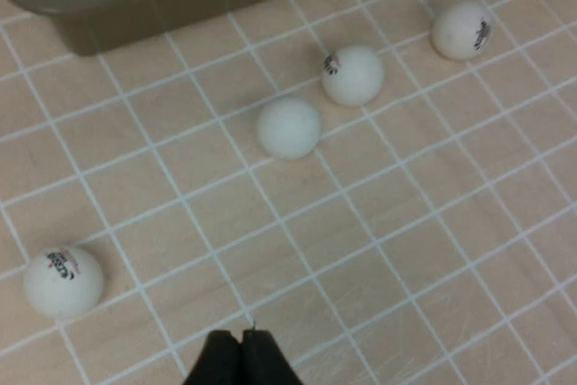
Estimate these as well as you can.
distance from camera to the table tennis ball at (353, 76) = 35.1 cm
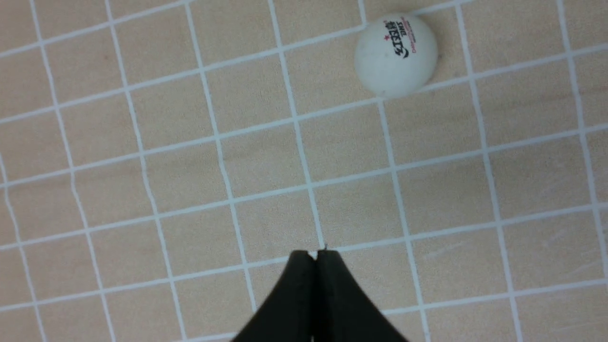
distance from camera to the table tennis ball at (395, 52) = 19.4 cm
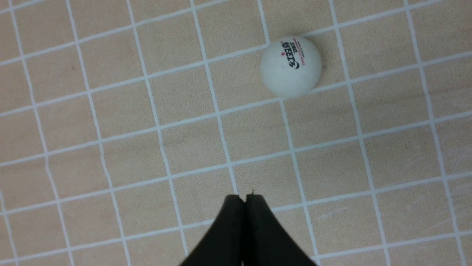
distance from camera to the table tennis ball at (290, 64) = 20.1 cm
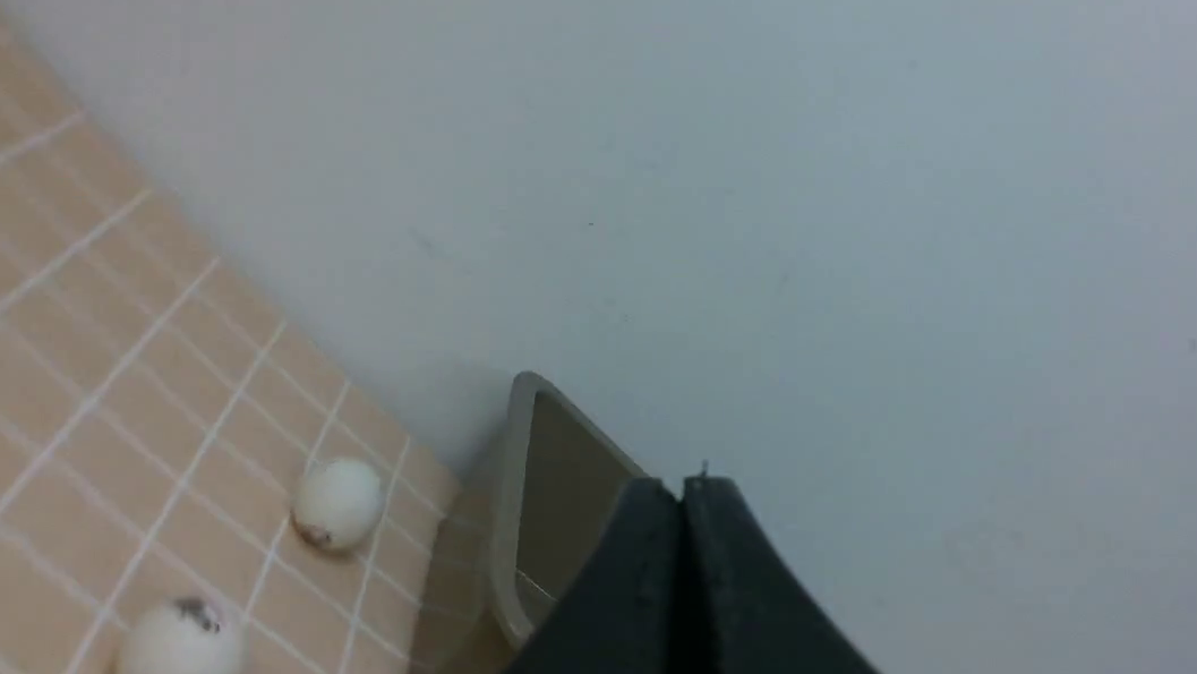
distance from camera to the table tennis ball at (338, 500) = 46.1 cm
